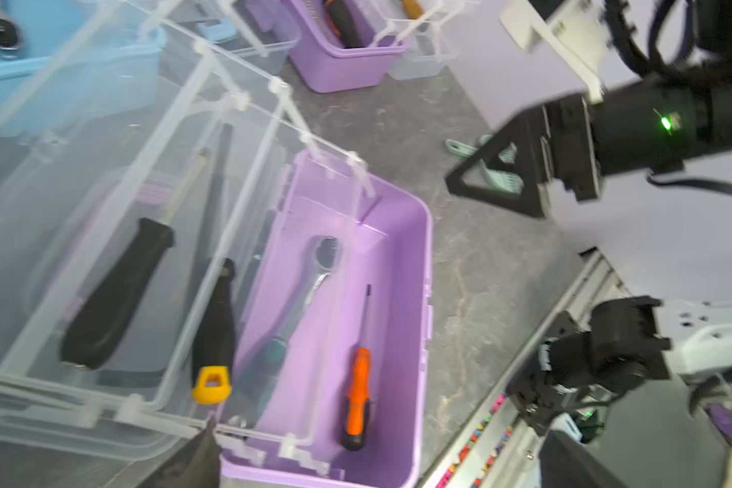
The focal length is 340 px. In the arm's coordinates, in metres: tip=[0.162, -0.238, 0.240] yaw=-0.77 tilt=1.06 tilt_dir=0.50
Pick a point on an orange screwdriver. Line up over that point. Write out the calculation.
Orange screwdriver: pixel (356, 422)
Going straight down, the gripper lands at: (237, 461)
Gap right in the picture ≈ 0.094 m
Gap up in the picture ≈ 0.028 m
Picture right, in the arm's axes = (cos(yaw), sin(yaw)) = (cos(-0.77), sin(-0.77)) = (0.718, -0.696)
Picture up, in the arm's axes = (-sin(yaw), cos(yaw)) = (0.696, 0.718)
Move = gap right × picture right + gap up × picture up = 0.094 × (0.718, -0.696) + 0.028 × (0.696, 0.718) = (0.087, -0.045) m
Goal = tip + move = (0.162, -0.238) + (0.087, -0.045) = (0.249, -0.283) m
Distance to move = √(0.087² + (-0.045)²) = 0.098 m
Lined up before the move (within 0.02 m)? 0.098 ≥ 0.02, so no
